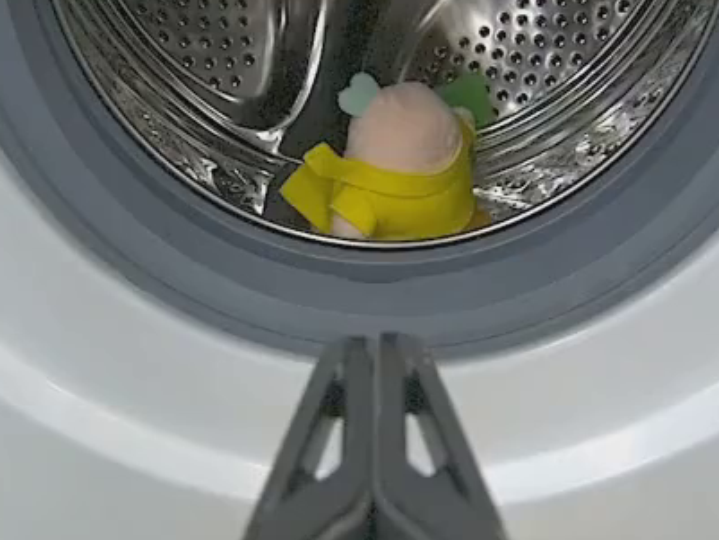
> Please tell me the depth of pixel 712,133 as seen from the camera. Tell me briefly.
Looks like 361 mm.
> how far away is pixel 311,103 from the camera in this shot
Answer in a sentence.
It's 566 mm away.
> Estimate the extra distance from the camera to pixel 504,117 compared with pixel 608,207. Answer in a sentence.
Depth difference is 204 mm.
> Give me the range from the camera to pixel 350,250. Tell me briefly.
479 mm from the camera.
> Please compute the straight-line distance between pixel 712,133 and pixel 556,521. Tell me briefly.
roughly 205 mm
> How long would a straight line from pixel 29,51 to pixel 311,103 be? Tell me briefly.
Straight line: 242 mm.
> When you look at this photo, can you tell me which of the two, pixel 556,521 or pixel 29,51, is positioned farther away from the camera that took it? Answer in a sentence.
Pixel 556,521 sits farther back.
